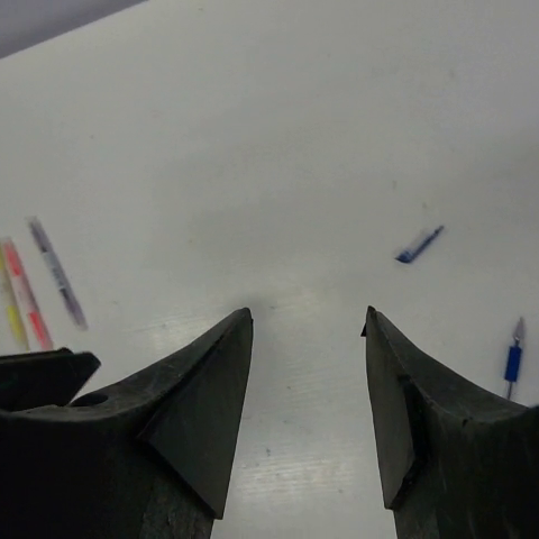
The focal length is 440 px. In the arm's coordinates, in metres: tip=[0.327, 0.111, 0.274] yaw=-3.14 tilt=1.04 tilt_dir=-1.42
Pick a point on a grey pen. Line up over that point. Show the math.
Grey pen: pixel (58, 273)
Going straight down, the gripper lands at: (392, 328)
Gap right in the picture ≈ -0.368 m
Gap up in the picture ≈ 0.060 m
Picture right, in the arm's axes = (cos(yaw), sin(yaw)) = (cos(-3.14), sin(-3.14)) = (-1.000, -0.002)
Picture up, in the arm's axes = (-sin(yaw), cos(yaw)) = (0.002, -1.000)
Move = gap right × picture right + gap up × picture up = -0.368 × (-1.000, -0.002) + 0.060 × (0.002, -1.000) = (0.368, -0.059) m
Target = tip + move = (0.327, 0.111) + (0.368, -0.059) = (0.695, 0.052) m
Distance to move = √(0.368² + (-0.059)²) = 0.373 m
Lined up before the move (within 0.02 m)? 0.373 ≥ 0.02, so no
